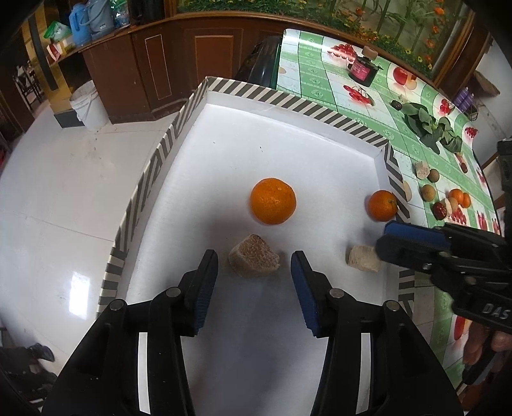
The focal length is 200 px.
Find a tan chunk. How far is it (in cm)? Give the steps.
Position in the image: (251, 257)
Opposite edges: (238, 244), (266, 274)
Apparent size = sqrt((266 - 238)**2 + (274 - 244)**2) = 41 px
Physical size ~ 2.7 cm
Depth = focal length * physical size / apparent size = 200 * 2.7 / 41 = 13.2 cm
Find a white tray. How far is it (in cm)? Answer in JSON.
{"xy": [255, 358], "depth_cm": 11.2}
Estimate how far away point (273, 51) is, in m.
0.327
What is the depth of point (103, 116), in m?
1.101
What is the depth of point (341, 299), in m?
0.072
